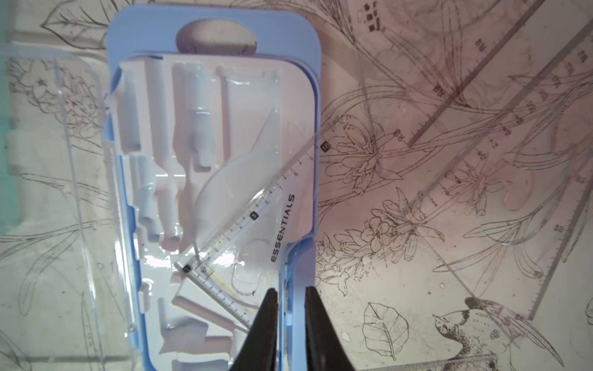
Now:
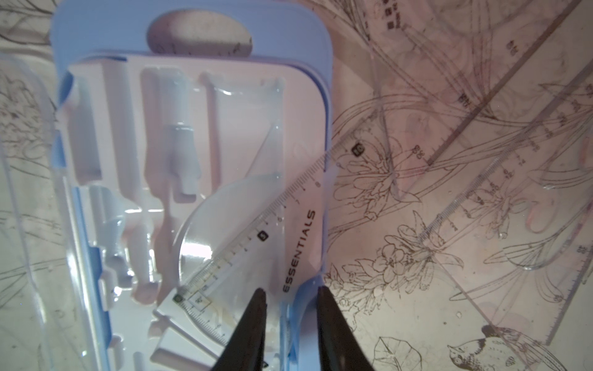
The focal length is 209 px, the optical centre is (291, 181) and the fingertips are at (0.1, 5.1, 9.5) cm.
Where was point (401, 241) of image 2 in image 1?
[386, 215]
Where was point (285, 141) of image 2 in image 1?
[282, 123]
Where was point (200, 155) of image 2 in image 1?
[215, 133]
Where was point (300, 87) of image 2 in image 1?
[293, 78]
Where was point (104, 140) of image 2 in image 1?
[143, 120]
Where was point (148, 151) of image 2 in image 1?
[176, 128]
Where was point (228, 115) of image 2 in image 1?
[237, 101]
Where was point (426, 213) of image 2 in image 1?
[408, 190]
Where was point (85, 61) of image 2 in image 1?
[131, 59]
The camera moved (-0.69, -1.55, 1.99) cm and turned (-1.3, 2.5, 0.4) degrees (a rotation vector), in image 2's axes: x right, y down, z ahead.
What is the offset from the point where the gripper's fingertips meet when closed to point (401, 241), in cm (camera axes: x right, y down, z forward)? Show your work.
In image 1: (386, 215)
Lens distortion: small
Corrected for the turn = (386, 215) rotated by (1.3, -2.5, -0.4) degrees = (375, 209)
Shift in y = 209 − 241 = -32 px
Pixels from centre = 209 − 181 = 28 px
Depth = (focal length × move down − pixels from centre × move ahead) ÷ shift = (209 × (-1.55) − 28 × 1.99) ÷ (-32) = (-323.95 − 55.72) ÷ (-32) = -379.67 ÷ (-32) = 11.9 cm
Right of the camera ≈ 6.3 cm
Down from the camera ≈ 3.2 cm
Offset = (right, down, depth) − fingertips = (6.3, 3.2, 11.9) − (0.1, 5.1, 9.5) = (6.2, -1.9, 2.4) cm
Would the fingertips close on that exact spot? no
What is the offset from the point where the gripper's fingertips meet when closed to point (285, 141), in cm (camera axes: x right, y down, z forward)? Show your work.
In image 1: (282, 123)
Lens distortion: small
Corrected for the turn = (282, 123) rotated by (1.3, -2.5, -0.4) degrees = (272, 118)
Shift in y = 118 − 141 = -23 px
Pixels from centre = 118 − 181 = -63 px
Depth = (focal length × move down − pixels from centre × move ahead) ÷ shift = (209 × (-1.55) − (-63) × 1.99) ÷ (-23) = (-323.95 − (-125.37)) ÷ (-23) = -198.58 ÷ (-23) = 8.6 cm
Right of the camera = (x − centre x) × depth ÷ focal length = (285 − 291) × 8.6 ÷ 209 = -0.2 cm
Down from the camera = (y − centre y) × depth ÷ focal length = (141 − 181) × 8.6 ÷ 209 = -1.6 cm
Offset = (right, down, depth) − fingertips = (-0.2, -1.6, 8.6) − (0.1, 5.1, 9.5) = (-0.3, -6.7, -0.9) cm
Would the fingertips close on that exact spot? no
